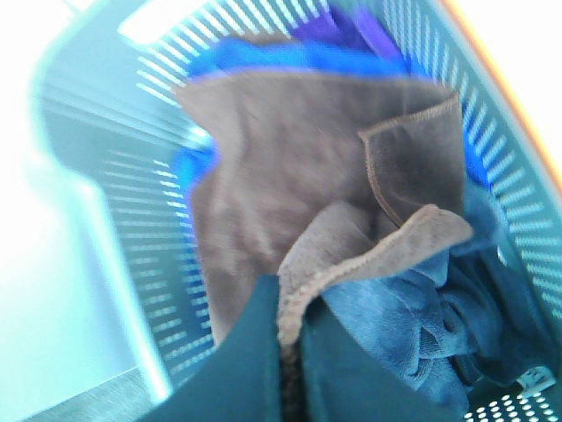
camera-to-point at (398, 316) distance ... 33.5 centimeters.
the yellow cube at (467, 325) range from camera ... No yellow cube in view.
